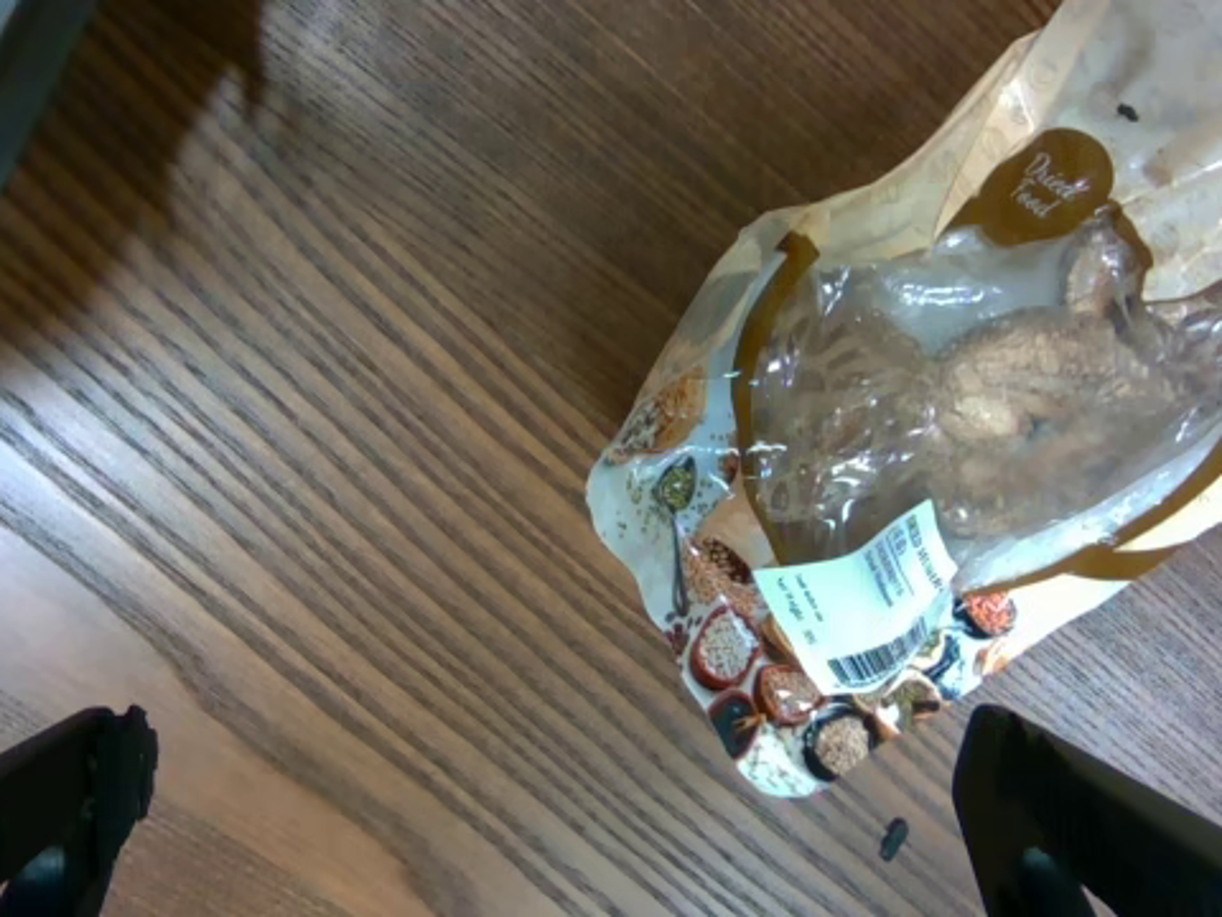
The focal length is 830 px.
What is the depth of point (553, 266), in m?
0.180
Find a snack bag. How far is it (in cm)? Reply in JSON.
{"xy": [1011, 357], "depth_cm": 15.4}
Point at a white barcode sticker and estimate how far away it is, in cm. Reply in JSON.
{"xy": [859, 602], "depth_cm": 17.4}
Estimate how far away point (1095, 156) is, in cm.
15.1
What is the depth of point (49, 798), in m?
0.080
